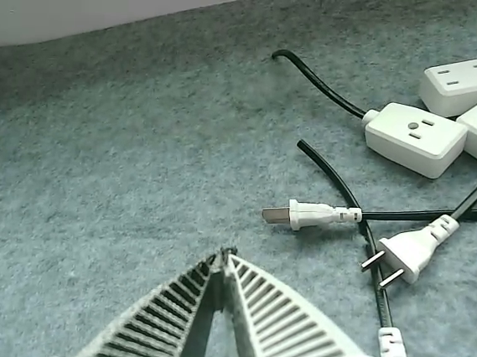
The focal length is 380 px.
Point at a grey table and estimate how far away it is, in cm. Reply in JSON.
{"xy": [94, 167], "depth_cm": 30.2}
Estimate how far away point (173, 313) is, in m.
0.09
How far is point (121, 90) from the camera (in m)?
0.36
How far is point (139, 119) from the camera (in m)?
0.33
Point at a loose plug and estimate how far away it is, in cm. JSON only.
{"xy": [313, 217], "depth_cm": 20.2}
